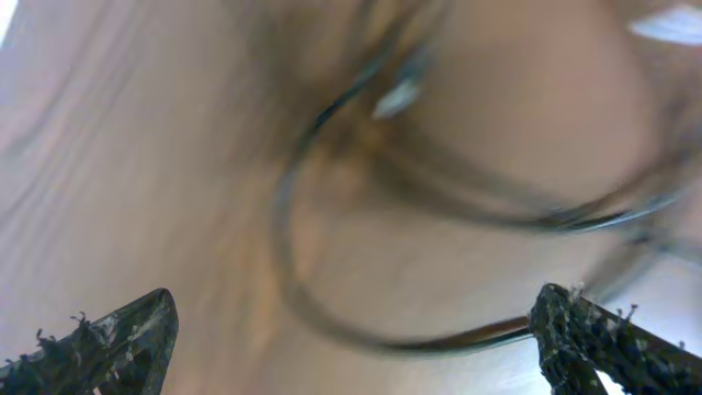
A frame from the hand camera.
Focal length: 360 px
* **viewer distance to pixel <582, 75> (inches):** 6.8
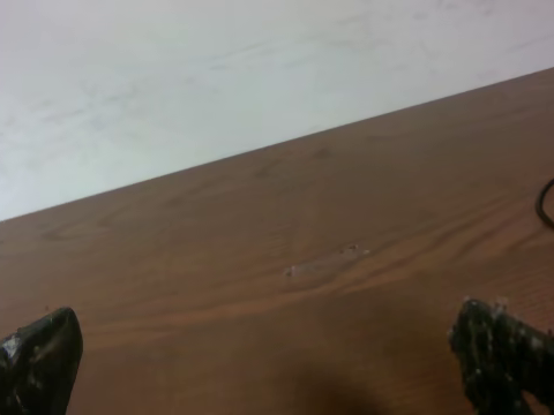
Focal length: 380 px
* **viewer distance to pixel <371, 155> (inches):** 20.0
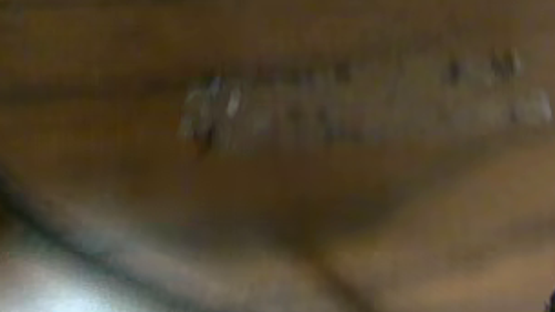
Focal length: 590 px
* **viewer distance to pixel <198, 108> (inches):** 5.0
